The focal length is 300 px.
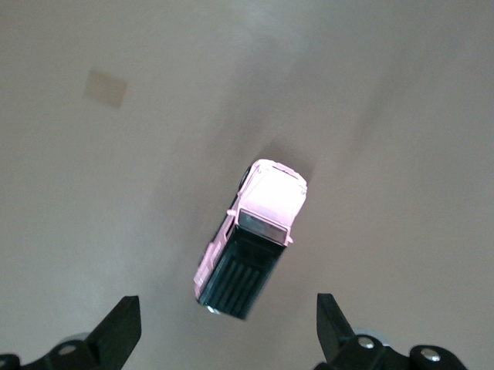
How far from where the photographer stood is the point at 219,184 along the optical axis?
259 mm

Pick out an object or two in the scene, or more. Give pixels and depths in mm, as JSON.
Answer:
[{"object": "table", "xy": [169, 138], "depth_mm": 247}, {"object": "black ribbed roof", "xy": [241, 273], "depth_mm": 230}]

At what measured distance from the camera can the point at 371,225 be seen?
0.904ft

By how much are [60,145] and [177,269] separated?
14.4 cm

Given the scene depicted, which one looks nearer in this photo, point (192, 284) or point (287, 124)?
point (287, 124)

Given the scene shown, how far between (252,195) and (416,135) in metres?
0.154

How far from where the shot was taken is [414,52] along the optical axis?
244 mm

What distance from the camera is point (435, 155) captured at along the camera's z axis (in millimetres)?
264

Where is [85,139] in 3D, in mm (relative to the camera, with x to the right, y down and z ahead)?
(-134, -40, 243)

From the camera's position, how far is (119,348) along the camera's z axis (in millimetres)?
126

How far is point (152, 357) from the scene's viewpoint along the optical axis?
293 mm

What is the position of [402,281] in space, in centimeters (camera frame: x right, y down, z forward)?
(15.1, 9.1, 29.1)

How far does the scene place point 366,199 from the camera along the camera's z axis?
0.885ft

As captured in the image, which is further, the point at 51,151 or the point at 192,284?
the point at 192,284

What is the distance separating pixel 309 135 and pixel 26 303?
0.296 metres

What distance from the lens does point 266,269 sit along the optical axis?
23.0 cm

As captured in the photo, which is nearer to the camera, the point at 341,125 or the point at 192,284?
the point at 341,125

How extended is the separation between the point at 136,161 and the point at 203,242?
0.300ft
